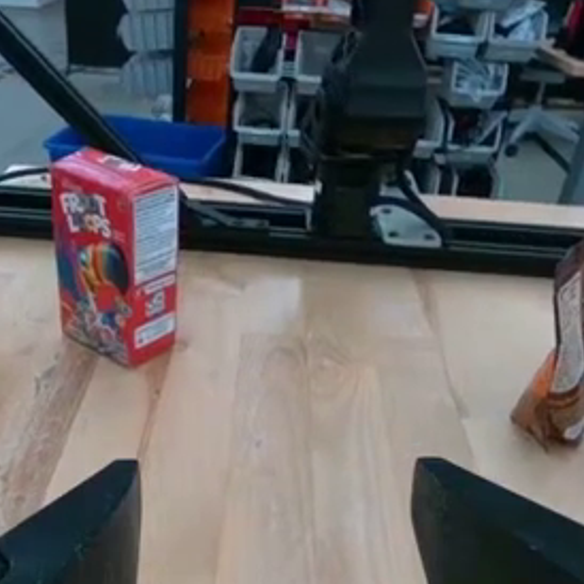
For the brown pouch to end up horizontally centred in the image, which way sideways does it need to move?
left
Horizontally in the photo, is the path from the red box @ (116, 201) to the brown pouch to the right or to the left?
right
In the camera image, is the red box @ (116, 201) up or down from the brown pouch?
up
